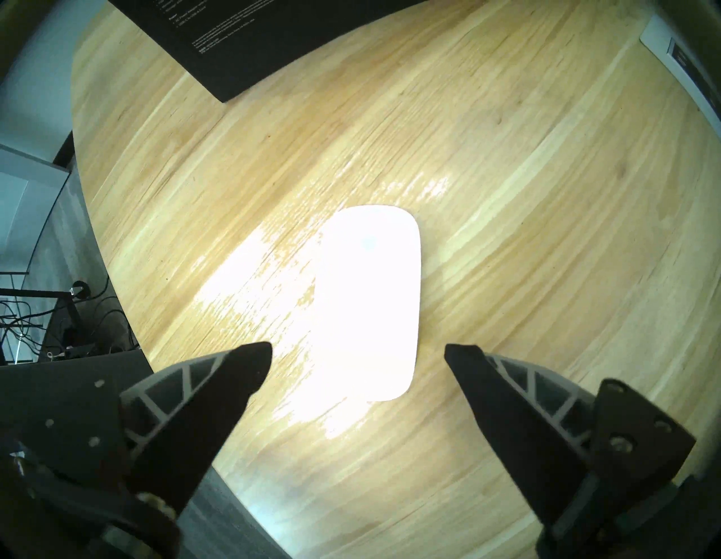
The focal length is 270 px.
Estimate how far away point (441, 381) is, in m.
0.152
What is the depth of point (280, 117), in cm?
18.5
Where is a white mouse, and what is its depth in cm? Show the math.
Position in the image: (366, 301)
Edges: (361, 399), (371, 205)
Apparent size = √((371 - 361)² + (399 - 205)²) = 194 px
Physical size ≈ 11.3 cm
Depth = focal length · physical size / apparent size = 270 · 11.3 / 194 = 15.7 cm
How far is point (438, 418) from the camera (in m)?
0.151
